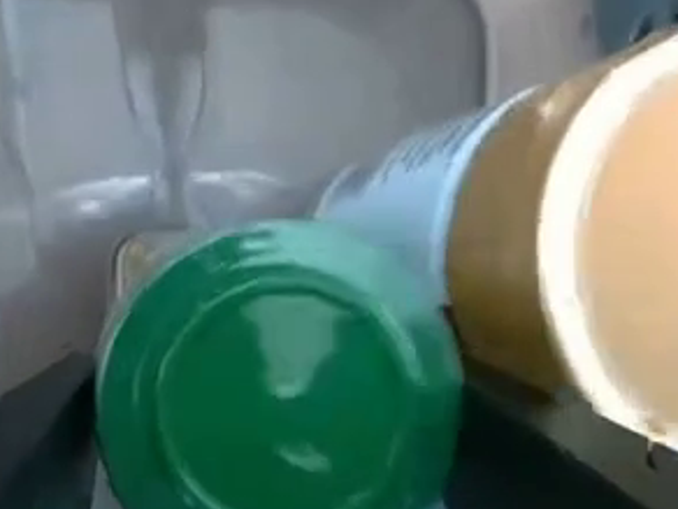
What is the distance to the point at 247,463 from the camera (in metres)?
0.085

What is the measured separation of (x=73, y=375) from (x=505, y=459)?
52 mm

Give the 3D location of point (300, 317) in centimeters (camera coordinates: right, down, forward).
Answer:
(-0.5, 0.7, 8.8)

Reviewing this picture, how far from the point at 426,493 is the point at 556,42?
175mm

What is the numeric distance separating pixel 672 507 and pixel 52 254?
0.157 m

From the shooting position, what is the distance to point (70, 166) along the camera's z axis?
0.189 meters

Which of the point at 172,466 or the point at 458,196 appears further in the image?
the point at 458,196

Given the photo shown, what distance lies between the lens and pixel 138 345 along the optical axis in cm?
8.5

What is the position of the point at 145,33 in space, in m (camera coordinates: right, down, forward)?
(-0.053, -0.060, 0.197)

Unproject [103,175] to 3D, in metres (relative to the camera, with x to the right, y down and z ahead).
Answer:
(-0.063, -0.021, 0.191)

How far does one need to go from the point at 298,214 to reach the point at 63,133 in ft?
0.218

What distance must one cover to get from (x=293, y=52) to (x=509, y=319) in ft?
0.424

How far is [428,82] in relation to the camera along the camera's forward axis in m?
0.221

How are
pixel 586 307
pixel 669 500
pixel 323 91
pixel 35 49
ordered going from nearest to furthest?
pixel 669 500, pixel 586 307, pixel 35 49, pixel 323 91

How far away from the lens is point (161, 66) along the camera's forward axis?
19.8 cm

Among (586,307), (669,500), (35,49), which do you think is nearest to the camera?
(669,500)

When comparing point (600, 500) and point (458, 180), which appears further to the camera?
point (458, 180)

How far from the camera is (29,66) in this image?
18.7 cm

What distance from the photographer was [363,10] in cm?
21.7

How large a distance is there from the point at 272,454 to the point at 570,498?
0.030m

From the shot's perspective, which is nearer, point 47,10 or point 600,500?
point 600,500

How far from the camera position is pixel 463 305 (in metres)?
0.111

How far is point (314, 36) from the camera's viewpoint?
21.2 cm
